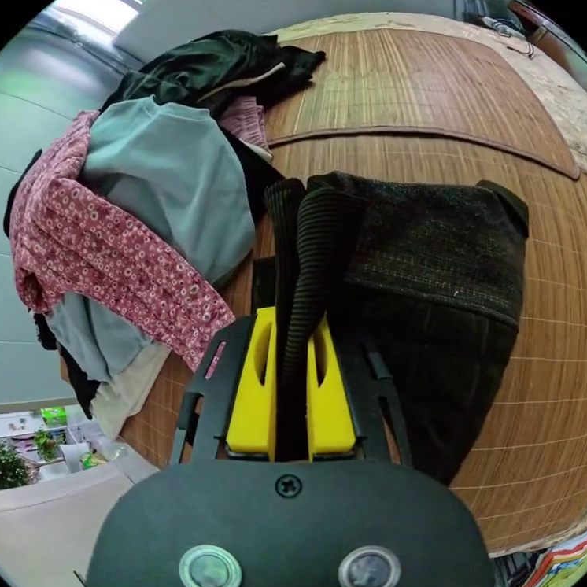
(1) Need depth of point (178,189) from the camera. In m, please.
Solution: 0.254m
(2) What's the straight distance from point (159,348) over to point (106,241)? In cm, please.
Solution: 21.6cm
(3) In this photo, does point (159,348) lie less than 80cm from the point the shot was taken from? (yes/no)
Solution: Yes
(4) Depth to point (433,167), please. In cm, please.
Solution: 23.3cm
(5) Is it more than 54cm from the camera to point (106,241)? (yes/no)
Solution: No
